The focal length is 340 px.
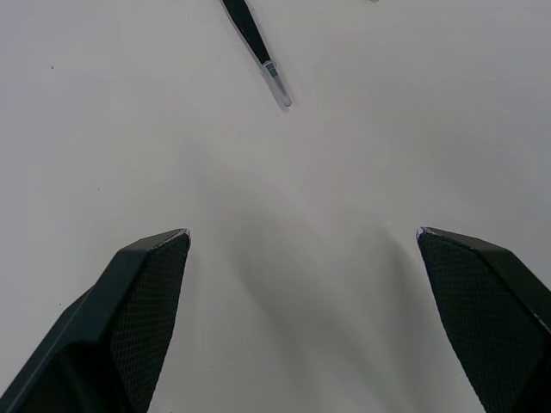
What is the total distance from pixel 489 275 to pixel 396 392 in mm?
54

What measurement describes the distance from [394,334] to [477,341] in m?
0.037

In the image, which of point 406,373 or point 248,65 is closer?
point 406,373

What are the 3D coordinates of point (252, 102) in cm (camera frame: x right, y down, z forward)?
(-1.0, -4.4, 14.7)

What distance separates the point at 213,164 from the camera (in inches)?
5.46

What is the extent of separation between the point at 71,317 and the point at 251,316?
0.066 metres

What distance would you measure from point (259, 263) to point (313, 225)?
24 millimetres

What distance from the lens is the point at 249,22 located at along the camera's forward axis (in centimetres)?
15.9

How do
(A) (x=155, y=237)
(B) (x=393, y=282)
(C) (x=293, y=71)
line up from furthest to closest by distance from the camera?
(C) (x=293, y=71) > (B) (x=393, y=282) > (A) (x=155, y=237)

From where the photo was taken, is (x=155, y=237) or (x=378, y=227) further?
(x=378, y=227)

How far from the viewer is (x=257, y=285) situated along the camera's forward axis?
0.119m

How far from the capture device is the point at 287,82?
0.147m

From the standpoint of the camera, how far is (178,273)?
9.3 cm

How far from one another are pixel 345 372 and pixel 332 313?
0.060 feet

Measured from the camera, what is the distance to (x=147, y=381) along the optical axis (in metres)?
0.070

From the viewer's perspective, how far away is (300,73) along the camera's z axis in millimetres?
148

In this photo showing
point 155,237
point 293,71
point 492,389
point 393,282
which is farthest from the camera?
point 293,71

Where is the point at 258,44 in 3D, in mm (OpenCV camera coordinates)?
(-8, -74, 155)

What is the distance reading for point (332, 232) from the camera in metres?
0.122

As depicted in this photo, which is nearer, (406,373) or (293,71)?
(406,373)

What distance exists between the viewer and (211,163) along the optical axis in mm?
139

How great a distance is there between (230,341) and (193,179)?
0.208 ft

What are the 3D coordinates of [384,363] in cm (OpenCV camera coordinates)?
(3.4, 4.9, 10.5)
